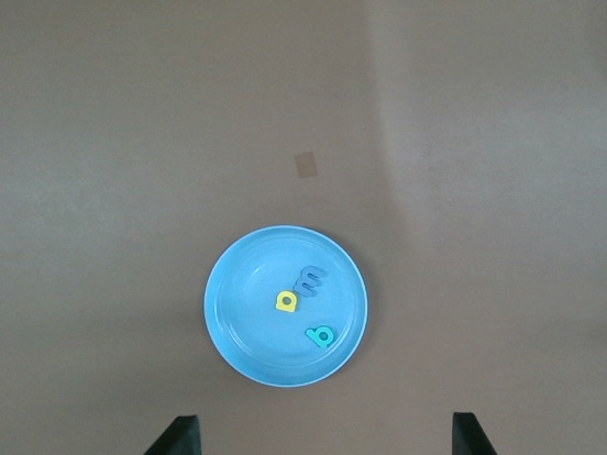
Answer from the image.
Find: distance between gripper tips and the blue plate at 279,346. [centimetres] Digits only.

38.8

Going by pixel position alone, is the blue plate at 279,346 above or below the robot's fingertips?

above

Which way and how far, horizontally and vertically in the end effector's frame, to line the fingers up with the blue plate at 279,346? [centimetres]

8.6 left; 7.9 down

